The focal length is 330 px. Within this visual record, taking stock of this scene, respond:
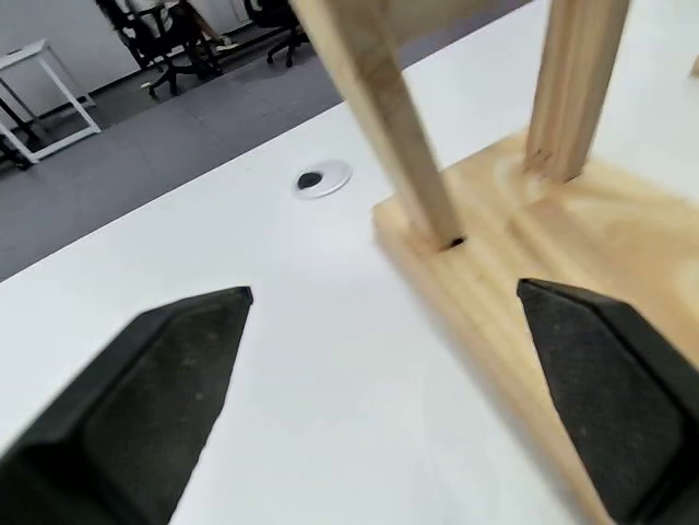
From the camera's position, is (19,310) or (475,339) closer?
(475,339)

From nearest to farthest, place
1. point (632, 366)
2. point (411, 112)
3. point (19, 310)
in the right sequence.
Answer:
point (632, 366), point (411, 112), point (19, 310)

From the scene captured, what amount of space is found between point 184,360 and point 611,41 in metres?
0.241

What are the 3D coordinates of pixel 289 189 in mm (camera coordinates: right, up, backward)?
(-78, 89, -325)

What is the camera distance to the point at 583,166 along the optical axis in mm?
234

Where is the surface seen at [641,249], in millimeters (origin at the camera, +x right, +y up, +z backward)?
(151, 16, -184)

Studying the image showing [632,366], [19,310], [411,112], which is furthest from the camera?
[19,310]

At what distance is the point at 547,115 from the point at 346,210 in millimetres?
158

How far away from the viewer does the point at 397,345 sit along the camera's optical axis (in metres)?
0.192

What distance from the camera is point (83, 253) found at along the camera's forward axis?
0.326 metres

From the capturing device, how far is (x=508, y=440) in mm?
149

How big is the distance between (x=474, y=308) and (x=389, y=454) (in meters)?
0.087

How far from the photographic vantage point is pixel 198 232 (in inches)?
12.16

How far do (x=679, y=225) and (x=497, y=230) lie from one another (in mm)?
100

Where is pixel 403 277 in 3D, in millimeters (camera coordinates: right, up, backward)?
(23, 2, -223)

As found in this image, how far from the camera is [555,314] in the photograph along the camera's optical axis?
81 mm

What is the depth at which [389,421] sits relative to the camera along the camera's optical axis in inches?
6.59

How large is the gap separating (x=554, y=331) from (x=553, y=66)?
0.188 metres

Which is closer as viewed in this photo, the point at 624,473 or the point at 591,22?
the point at 624,473

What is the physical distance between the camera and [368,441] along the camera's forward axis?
0.537 feet

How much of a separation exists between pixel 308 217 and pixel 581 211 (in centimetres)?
20.4

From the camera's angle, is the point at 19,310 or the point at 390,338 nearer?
the point at 390,338

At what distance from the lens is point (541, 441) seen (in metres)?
0.143
